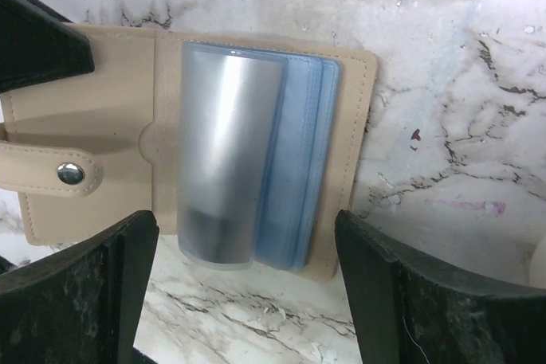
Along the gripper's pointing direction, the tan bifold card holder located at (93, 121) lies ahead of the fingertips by 2.9 cm.
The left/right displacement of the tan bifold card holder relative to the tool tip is 6.3 cm to the left.
